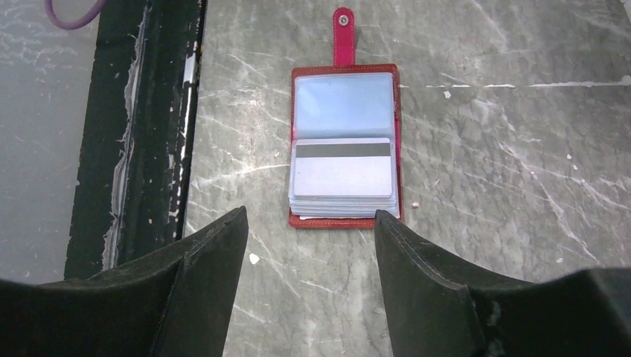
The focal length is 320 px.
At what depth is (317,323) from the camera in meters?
0.293

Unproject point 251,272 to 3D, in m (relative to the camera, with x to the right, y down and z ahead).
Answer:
(-0.067, 0.091, 0.307)

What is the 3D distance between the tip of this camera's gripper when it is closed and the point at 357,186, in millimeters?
139

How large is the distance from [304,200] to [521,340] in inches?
9.66

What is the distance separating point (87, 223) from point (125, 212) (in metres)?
0.041

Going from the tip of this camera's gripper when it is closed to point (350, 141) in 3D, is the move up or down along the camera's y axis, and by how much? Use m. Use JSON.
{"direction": "up", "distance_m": 0.051}

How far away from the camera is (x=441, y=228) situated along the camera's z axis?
0.294 meters

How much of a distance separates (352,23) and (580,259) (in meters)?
0.298

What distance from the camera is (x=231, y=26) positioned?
0.349m

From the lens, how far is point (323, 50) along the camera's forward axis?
0.333m

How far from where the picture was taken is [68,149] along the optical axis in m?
0.344

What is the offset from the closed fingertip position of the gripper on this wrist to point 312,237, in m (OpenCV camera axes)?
(-0.002, 0.039, 0.156)

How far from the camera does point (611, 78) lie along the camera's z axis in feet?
0.974

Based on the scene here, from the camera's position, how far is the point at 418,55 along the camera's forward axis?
321 millimetres

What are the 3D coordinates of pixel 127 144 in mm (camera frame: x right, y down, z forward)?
(-204, -34, 337)

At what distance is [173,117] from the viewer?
13.36 inches

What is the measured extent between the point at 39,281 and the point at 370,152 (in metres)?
0.357

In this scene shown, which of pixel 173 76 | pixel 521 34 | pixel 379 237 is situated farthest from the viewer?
pixel 173 76

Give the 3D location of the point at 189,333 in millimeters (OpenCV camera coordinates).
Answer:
(-35, 42, 86)

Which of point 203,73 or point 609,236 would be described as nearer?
point 609,236

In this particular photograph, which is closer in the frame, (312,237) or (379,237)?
(379,237)

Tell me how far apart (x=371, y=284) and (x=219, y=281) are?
0.211 meters

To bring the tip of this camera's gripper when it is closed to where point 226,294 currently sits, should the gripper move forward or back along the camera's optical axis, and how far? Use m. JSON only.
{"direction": "back", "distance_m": 0.032}

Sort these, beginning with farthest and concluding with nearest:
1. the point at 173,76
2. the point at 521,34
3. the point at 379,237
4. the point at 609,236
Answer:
1. the point at 173,76
2. the point at 521,34
3. the point at 609,236
4. the point at 379,237

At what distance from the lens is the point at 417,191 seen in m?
0.301

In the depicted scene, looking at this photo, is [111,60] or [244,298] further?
[111,60]

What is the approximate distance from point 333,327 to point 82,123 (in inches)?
13.30
